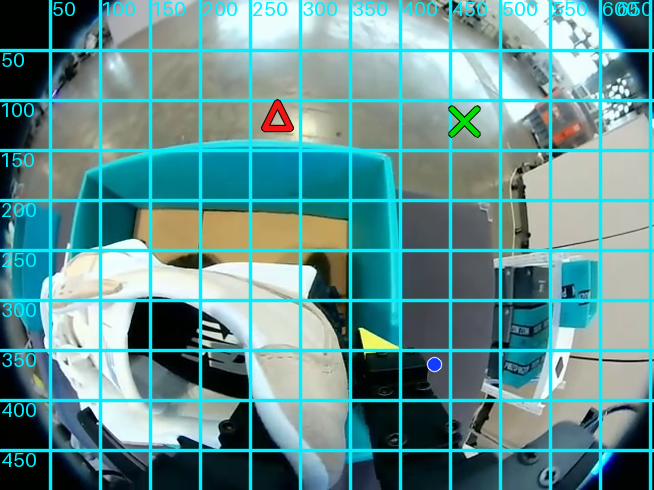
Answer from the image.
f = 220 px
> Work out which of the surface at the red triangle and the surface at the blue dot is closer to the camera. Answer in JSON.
{"estimate": "surface at the blue dot"}
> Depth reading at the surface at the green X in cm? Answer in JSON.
{"estimate_cm": 157}
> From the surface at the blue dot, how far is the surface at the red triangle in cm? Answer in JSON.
{"estimate_cm": 147}
